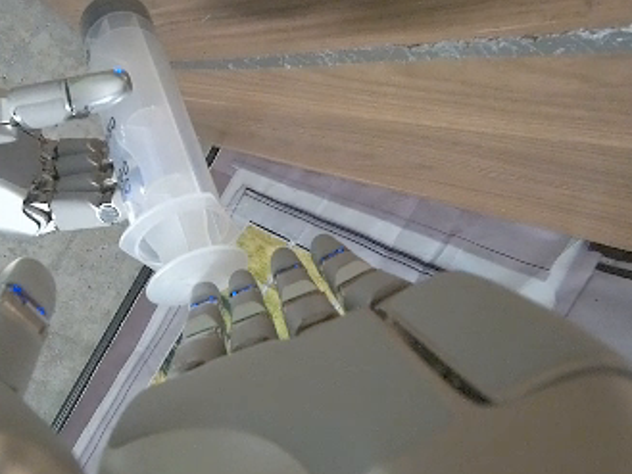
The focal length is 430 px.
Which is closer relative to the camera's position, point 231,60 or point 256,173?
point 231,60

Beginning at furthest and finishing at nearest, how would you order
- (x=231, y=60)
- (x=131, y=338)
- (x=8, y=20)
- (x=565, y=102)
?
(x=131, y=338) > (x=8, y=20) > (x=231, y=60) > (x=565, y=102)

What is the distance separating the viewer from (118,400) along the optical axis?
2.541 feet

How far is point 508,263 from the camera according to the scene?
1.706ft

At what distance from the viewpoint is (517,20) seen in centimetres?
28.7

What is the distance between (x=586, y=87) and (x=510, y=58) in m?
0.05

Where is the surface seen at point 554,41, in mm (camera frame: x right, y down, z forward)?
(137, -107, 290)

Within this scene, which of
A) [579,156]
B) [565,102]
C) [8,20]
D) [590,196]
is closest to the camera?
[565,102]

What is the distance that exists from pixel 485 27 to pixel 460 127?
12.1 cm

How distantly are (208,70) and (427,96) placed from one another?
31.9 cm

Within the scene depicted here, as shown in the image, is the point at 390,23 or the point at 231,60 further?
the point at 231,60

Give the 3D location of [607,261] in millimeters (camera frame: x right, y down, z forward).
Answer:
(278, 23, 483)

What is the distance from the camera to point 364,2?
331 millimetres

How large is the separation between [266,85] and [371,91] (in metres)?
0.16

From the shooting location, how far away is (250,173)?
2.794 ft

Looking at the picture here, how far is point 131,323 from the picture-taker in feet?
2.86

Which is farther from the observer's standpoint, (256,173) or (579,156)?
(256,173)

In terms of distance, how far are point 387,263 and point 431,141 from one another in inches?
7.06

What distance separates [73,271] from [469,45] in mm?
824

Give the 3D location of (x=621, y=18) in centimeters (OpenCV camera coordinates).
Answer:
(15.4, -10.4, 25.9)

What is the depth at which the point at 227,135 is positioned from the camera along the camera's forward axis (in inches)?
31.88

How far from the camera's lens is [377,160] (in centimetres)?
57.2

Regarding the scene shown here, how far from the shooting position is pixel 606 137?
0.34 metres
